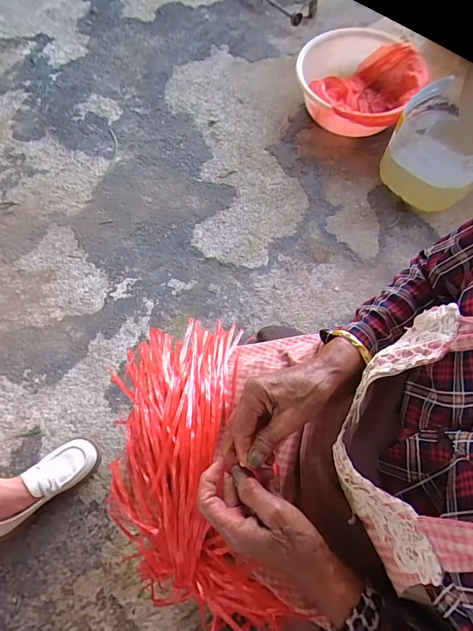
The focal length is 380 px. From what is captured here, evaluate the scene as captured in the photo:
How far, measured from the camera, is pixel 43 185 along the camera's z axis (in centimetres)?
108.2

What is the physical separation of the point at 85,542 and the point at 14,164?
1.011m

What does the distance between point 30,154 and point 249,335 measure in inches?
33.38

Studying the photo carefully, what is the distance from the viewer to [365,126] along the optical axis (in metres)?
1.088

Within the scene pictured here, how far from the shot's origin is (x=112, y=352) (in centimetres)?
90.8

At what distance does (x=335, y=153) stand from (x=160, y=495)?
1.041 metres

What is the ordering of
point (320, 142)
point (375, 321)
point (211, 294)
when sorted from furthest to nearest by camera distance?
point (320, 142) > point (211, 294) > point (375, 321)

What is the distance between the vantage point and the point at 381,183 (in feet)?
3.505

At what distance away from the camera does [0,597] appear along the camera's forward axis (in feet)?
2.362

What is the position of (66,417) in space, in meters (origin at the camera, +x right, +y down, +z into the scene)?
(-0.376, 0.226, 0.851)

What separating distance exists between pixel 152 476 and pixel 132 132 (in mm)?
1020

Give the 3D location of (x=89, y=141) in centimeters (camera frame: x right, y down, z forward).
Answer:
(-43.5, -51.4, 113.6)

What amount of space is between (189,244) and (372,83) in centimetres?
76.7

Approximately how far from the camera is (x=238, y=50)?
1.225m

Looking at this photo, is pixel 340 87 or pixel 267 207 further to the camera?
pixel 340 87

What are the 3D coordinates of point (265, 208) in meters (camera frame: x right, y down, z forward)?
(0.079, -0.290, 1.044)

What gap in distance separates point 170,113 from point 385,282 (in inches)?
31.33

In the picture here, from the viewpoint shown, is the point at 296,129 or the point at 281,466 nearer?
the point at 281,466

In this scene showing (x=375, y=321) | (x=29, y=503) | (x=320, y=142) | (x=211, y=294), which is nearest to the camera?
(x=375, y=321)

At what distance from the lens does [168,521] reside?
0.441 metres

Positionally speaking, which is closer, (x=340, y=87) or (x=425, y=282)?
(x=425, y=282)

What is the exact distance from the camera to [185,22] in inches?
51.01

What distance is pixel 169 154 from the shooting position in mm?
1103
